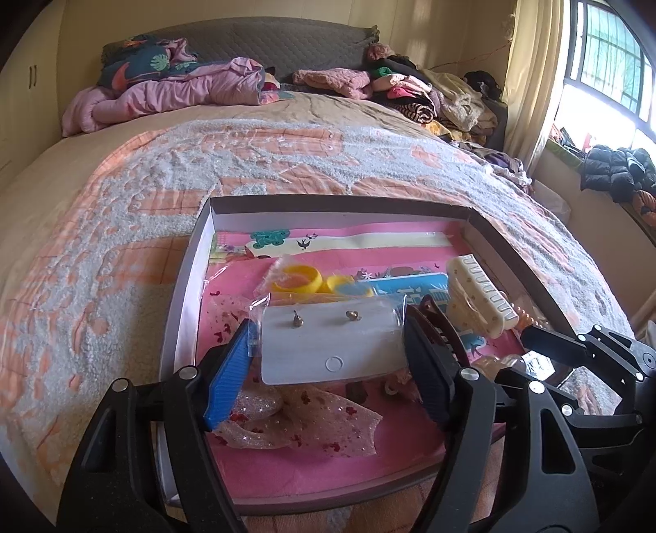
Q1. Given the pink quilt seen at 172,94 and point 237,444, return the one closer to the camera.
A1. Point 237,444

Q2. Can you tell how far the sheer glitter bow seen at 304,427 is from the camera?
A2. About 95mm

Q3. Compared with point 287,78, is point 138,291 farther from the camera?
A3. No

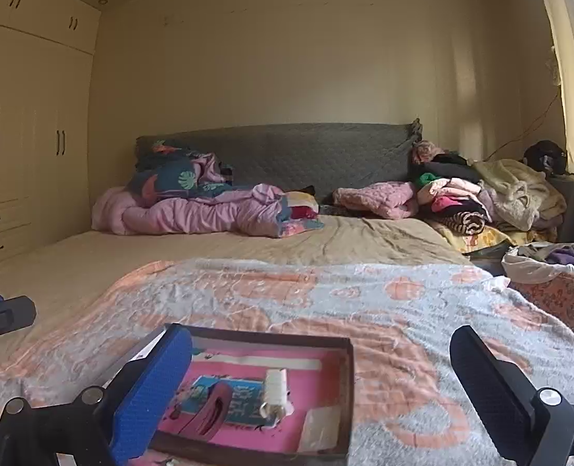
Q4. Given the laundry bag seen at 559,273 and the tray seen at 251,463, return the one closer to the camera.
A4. The tray

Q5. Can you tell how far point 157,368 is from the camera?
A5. About 85mm

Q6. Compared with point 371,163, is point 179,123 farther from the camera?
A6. Yes

